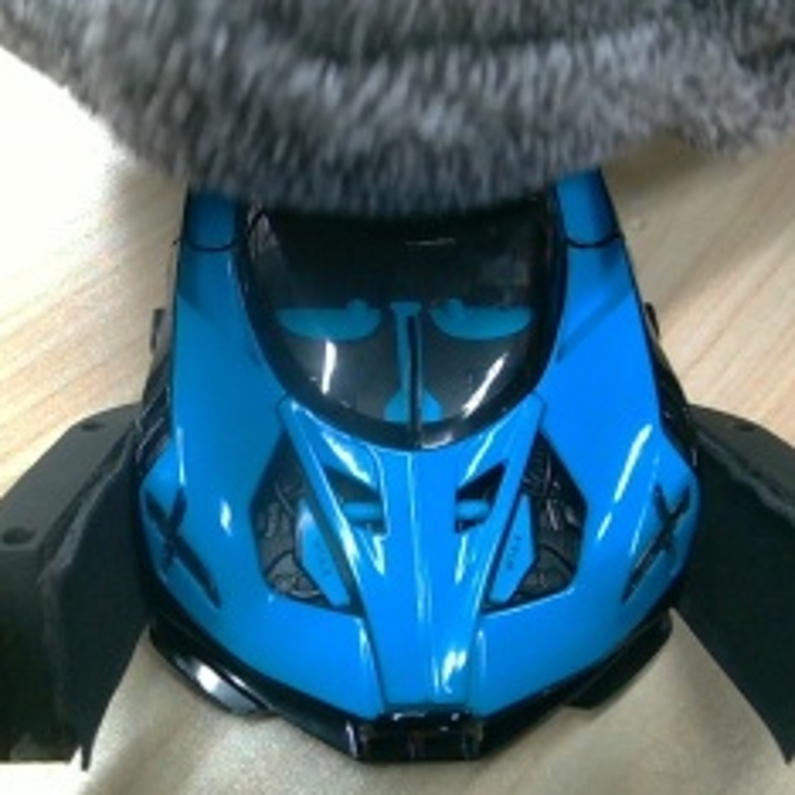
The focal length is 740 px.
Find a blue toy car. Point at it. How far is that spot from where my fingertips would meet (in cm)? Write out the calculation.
Where the fingertips would meet: at (396, 453), depth: about 11.4 cm
Blue toy car: at (419, 484), depth: about 7.7 cm
Forward = object depth - fingertip depth = 7.7 - 11.4 = -3.7 cm
Right of the fingertips: about -0.1 cm
Down from the fingertips: about 0.1 cm
Straight-line distance = sqrt(forward^2 + right^2 + down^2) = sqrt((-3.7)^2 + (-0.1)^2 + 0.1^2) = 3.7 cm
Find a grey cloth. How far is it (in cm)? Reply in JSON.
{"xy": [378, 107], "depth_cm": 8.1}
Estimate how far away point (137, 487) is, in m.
0.08
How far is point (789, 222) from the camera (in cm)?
13.8
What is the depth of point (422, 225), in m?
0.09
